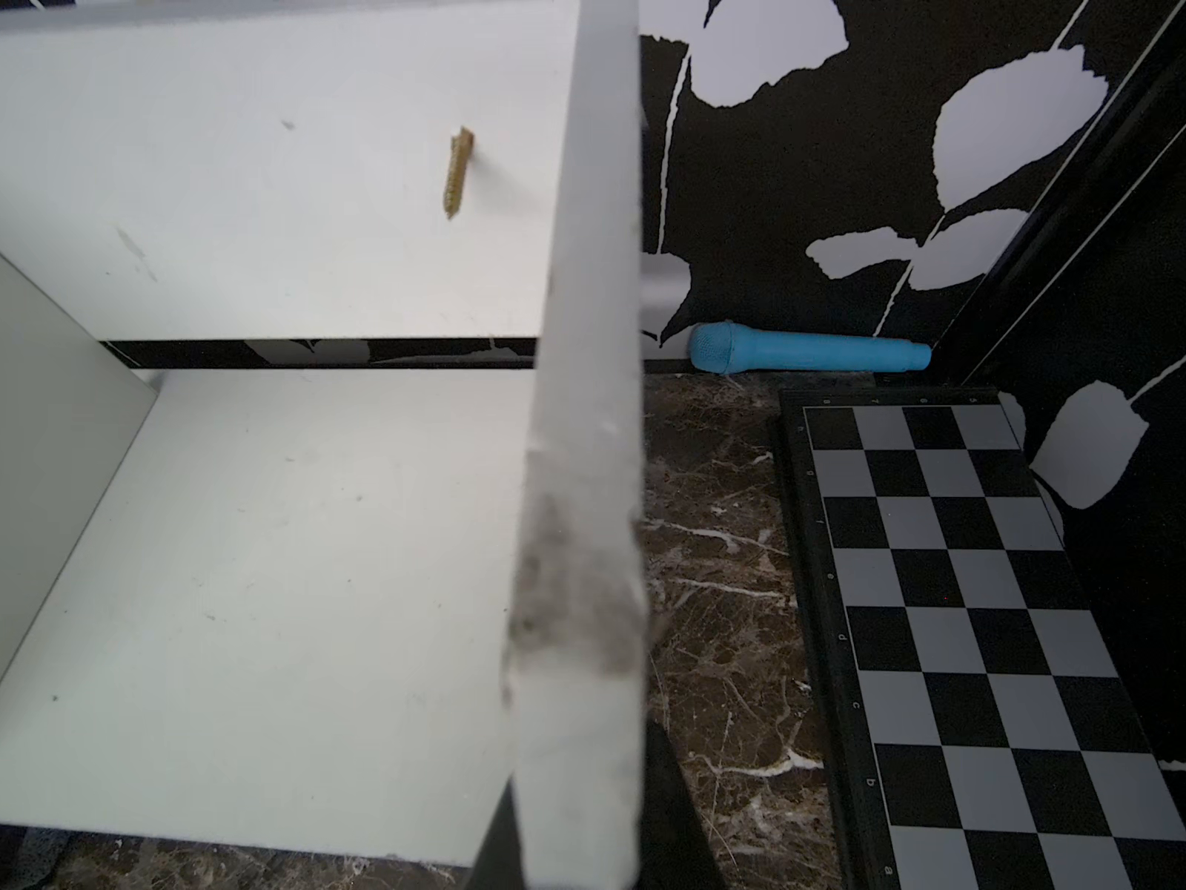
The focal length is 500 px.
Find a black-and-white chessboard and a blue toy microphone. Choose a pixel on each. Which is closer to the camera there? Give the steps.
Black-and-white chessboard: at (959, 615), depth ≈ 33.6 cm
Blue toy microphone: at (806, 359), depth ≈ 47.7 cm
Depths: 33.6 < 47.7
Closer: black-and-white chessboard
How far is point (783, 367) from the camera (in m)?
0.485
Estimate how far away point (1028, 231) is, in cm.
37.5
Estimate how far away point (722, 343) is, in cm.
46.7
